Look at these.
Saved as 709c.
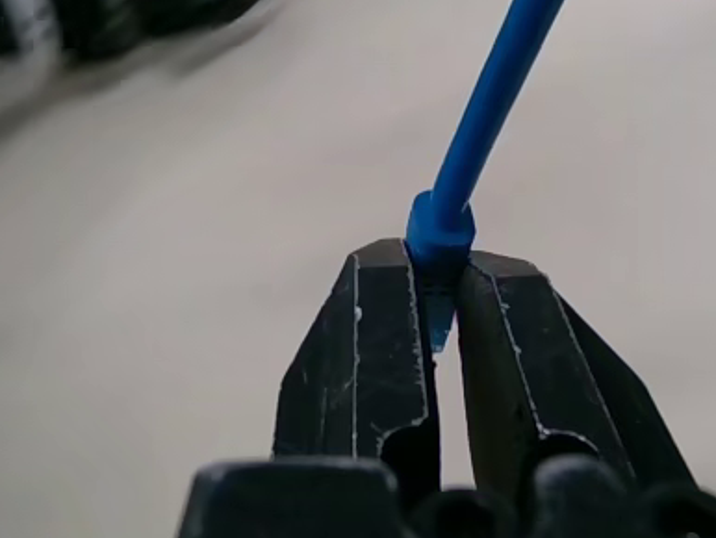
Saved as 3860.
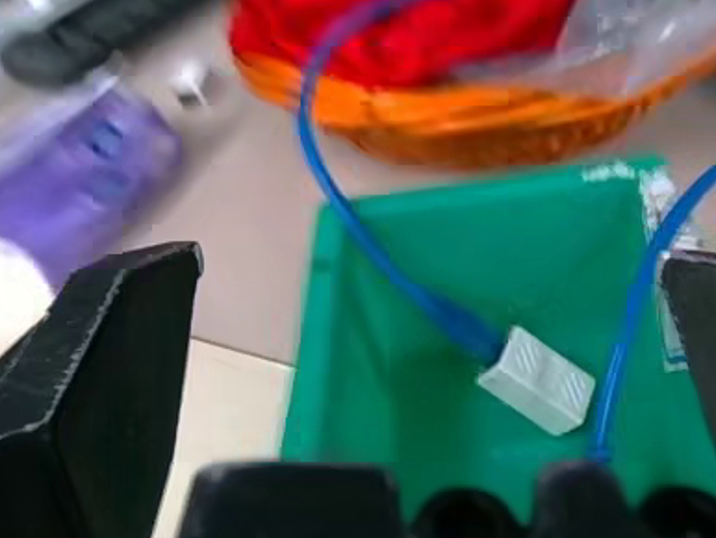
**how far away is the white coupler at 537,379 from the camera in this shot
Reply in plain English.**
Measured from the camera, the white coupler at 537,379 is 0.233 meters away.

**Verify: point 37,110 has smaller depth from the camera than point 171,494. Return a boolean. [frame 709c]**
False

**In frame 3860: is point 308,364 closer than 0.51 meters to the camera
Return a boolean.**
True

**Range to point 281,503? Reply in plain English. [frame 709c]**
Relative to the camera, point 281,503 sits at a depth of 0.057 meters.

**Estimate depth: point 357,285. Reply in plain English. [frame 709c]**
The depth of point 357,285 is 0.086 meters.

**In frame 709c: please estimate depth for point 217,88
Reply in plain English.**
The distance between the lens and point 217,88 is 0.375 meters.

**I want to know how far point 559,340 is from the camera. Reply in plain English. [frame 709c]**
From the look of it, point 559,340 is 0.076 meters from the camera.

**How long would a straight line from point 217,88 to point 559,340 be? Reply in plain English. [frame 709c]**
Point 217,88 and point 559,340 are 0.329 meters apart.

